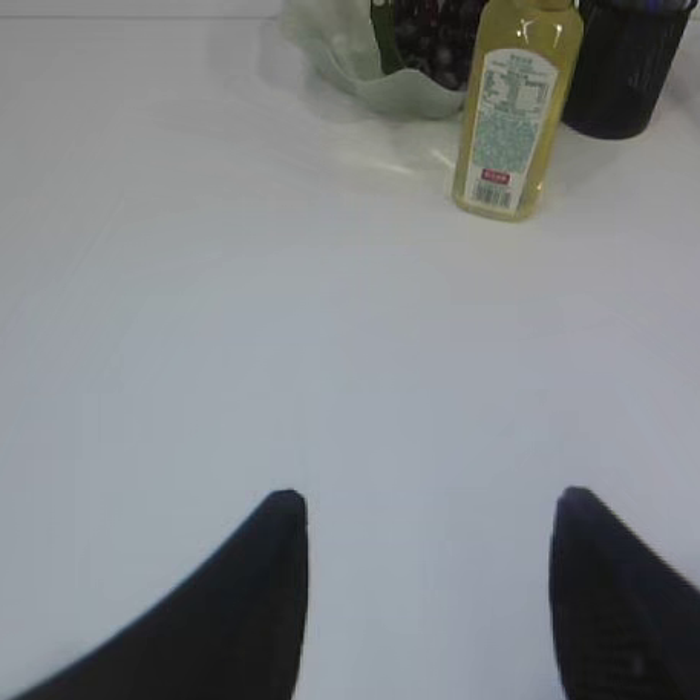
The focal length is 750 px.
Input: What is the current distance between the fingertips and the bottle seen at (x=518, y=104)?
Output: Around 38.1cm
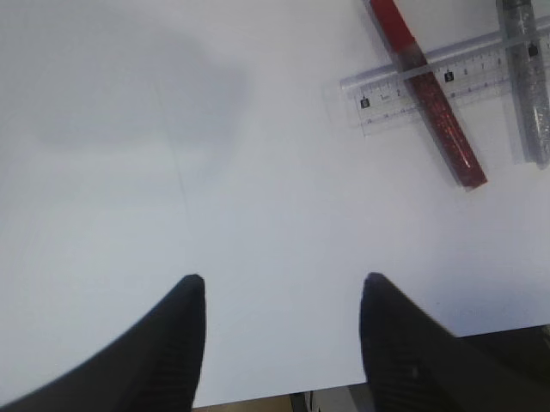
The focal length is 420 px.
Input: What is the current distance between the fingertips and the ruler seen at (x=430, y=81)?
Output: Around 18.0cm
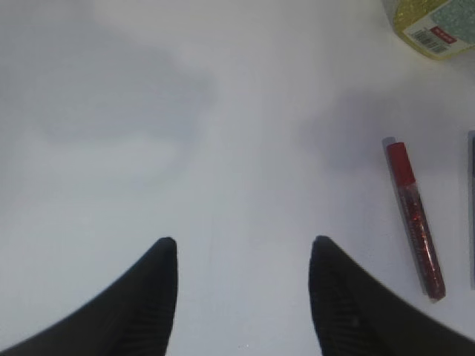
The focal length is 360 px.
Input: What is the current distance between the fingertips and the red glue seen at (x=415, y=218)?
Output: Around 21.0cm
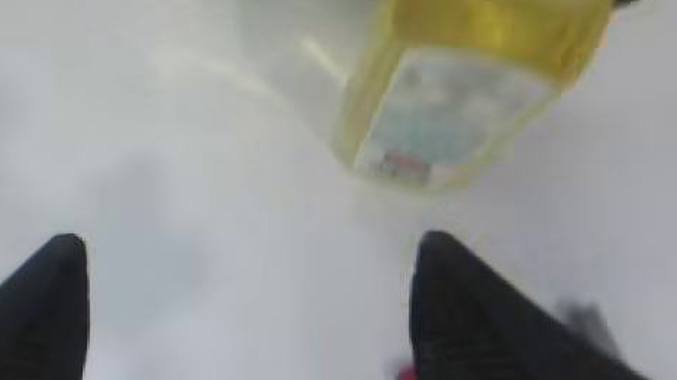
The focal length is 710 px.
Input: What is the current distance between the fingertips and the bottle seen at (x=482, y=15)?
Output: Around 11.3cm
